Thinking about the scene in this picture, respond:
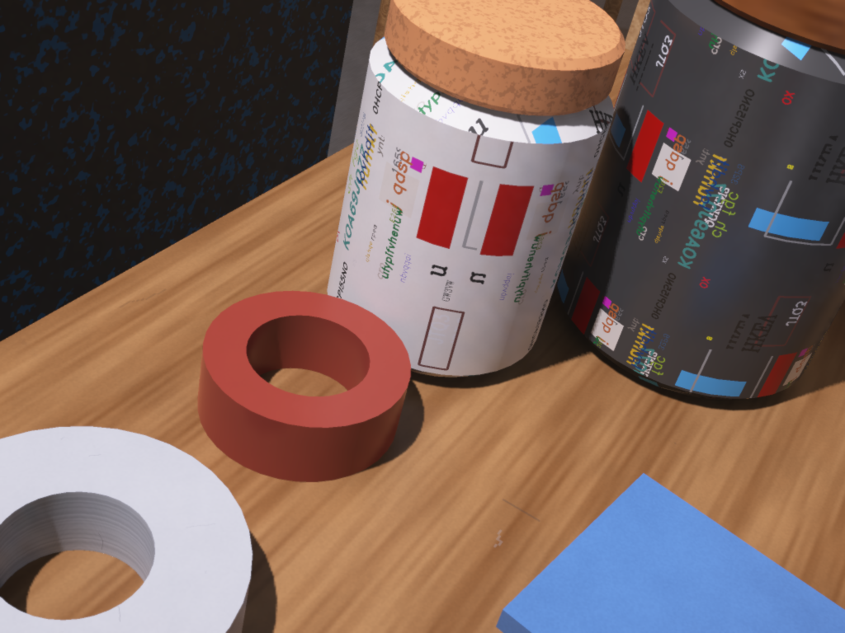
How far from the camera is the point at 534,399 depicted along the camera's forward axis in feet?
1.002

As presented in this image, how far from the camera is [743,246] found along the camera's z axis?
0.282 m

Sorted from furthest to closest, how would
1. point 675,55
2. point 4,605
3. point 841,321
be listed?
point 841,321 > point 675,55 > point 4,605

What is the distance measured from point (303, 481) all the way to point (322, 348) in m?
0.043

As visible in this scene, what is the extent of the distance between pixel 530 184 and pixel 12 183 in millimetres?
280

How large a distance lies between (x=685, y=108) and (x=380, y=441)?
0.117 meters

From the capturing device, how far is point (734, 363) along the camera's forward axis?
0.306 m

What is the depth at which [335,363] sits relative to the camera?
0.291 metres

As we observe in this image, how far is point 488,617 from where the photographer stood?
241 millimetres

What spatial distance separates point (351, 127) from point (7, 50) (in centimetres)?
143.9

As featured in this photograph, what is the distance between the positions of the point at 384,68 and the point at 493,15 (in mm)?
30

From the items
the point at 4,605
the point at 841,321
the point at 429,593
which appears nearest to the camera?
the point at 4,605

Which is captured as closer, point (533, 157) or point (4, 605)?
point (4, 605)

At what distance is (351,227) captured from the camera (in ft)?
0.949

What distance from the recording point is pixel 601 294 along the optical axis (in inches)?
12.40

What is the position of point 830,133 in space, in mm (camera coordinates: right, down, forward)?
(101, -45, 261)

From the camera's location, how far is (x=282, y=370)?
0.962ft

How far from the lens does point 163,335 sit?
0.295 metres

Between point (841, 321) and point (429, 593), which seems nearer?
point (429, 593)

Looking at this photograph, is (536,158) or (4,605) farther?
(536,158)

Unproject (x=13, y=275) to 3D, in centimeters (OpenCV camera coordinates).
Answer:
(-18.6, -1.9, 48.1)

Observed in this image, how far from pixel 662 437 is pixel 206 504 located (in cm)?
13.9

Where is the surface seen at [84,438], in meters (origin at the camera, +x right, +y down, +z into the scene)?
(-0.075, 0.027, 0.233)
